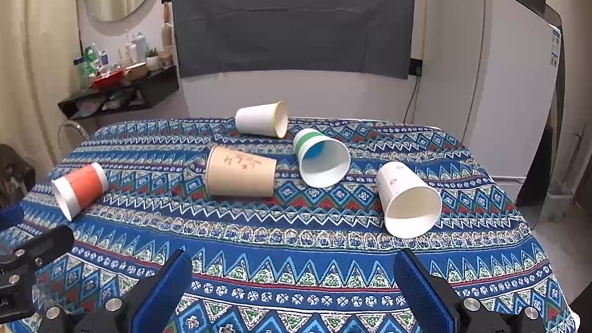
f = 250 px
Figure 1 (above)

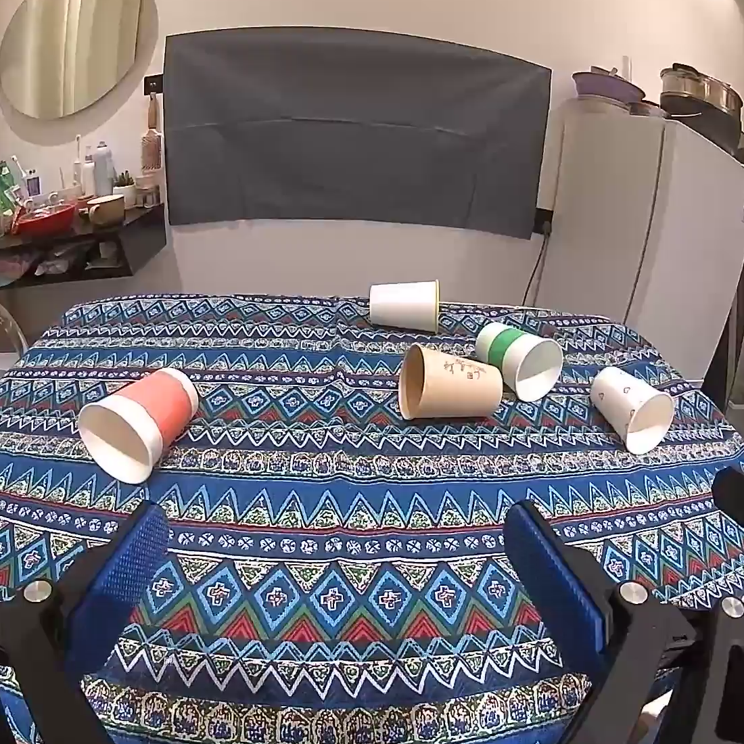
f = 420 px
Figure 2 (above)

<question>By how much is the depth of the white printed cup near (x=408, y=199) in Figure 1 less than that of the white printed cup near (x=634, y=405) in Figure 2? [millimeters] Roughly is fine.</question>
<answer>45mm</answer>
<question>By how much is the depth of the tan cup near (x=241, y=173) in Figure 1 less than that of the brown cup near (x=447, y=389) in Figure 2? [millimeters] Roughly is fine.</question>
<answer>50mm</answer>
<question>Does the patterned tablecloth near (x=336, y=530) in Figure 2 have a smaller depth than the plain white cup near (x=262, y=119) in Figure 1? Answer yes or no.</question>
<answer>yes</answer>
